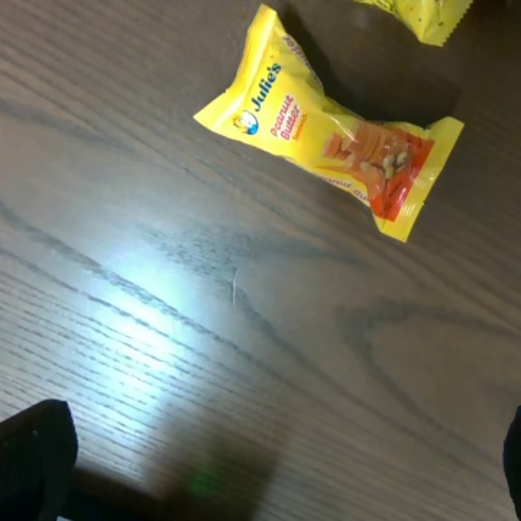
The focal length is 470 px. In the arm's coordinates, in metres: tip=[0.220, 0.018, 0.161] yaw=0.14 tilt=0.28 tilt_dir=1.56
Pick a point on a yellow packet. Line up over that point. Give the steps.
Yellow packet: at (381, 159)
Spot straight below the gripper: (272, 265)
Gap right in the picture: about 0.051 m
Gap up in the picture: about 0.058 m
Picture right, in the arm's axes = (cos(yaw), sin(yaw)) = (cos(0.14), sin(0.14)) = (0.990, 0.140)
Picture up, in the arm's axes = (-sin(yaw), cos(yaw)) = (-0.140, 0.990)
Move = gap right * picture right + gap up * picture up = 0.051 * (0.990, 0.140) + 0.058 * (-0.140, 0.990) = (0.042, 0.065) m
Target = tip + move = (0.220, 0.018) + (0.042, 0.065) = (0.262, 0.083) m
Length of the move = sqrt(0.042^2 + 0.065^2) = 0.077 m
Already lined up (within 0.02 m)? 0.077 >= 0.02, so no
